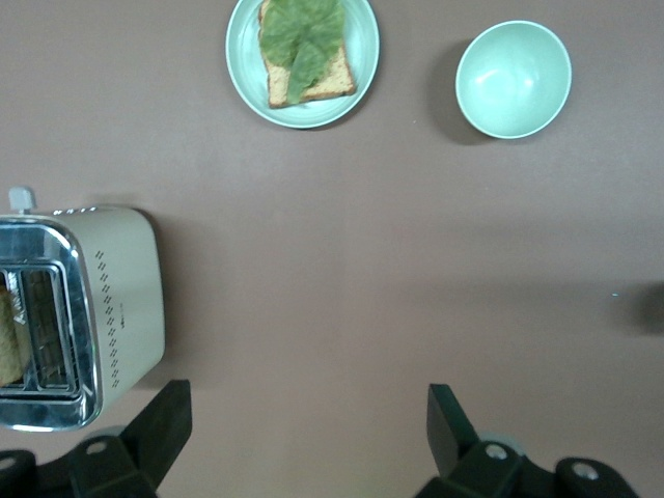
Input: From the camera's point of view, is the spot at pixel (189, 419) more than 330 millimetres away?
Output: no
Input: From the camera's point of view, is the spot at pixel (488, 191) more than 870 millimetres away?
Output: no
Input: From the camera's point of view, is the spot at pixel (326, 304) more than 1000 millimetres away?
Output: no
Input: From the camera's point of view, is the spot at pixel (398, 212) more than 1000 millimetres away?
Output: no
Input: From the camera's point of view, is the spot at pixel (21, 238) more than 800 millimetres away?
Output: no
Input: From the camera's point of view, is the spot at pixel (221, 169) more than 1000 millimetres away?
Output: no
